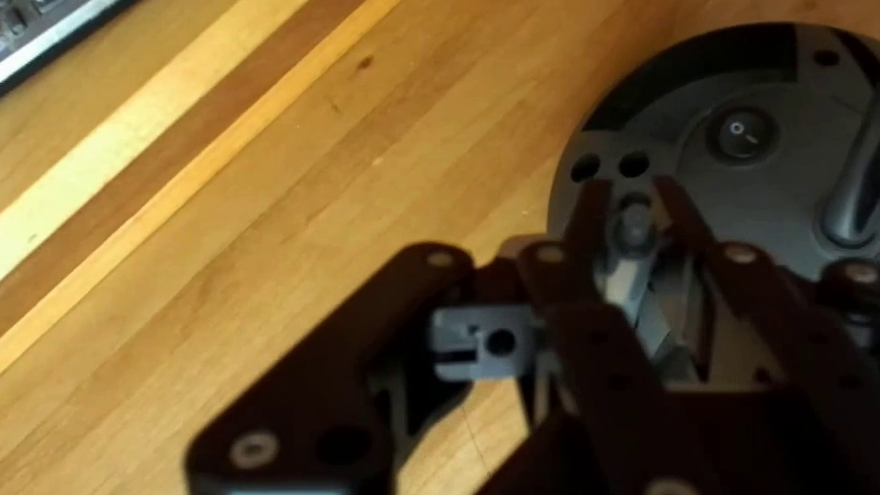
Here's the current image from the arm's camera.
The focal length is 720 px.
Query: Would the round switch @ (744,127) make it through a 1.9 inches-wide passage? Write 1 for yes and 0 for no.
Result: 1
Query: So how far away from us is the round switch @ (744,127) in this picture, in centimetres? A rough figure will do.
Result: 22 centimetres
